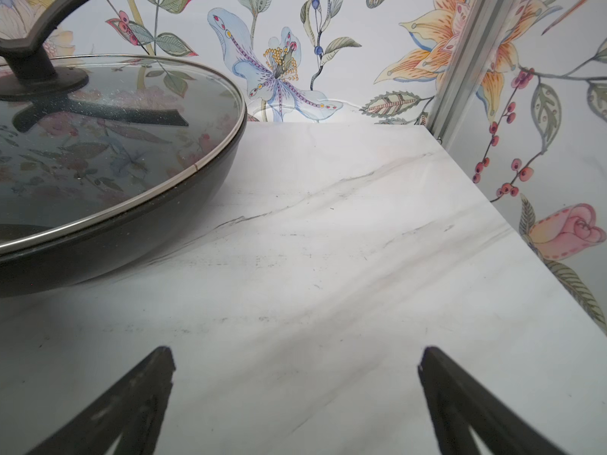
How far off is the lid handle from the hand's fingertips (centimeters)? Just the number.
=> 24.7
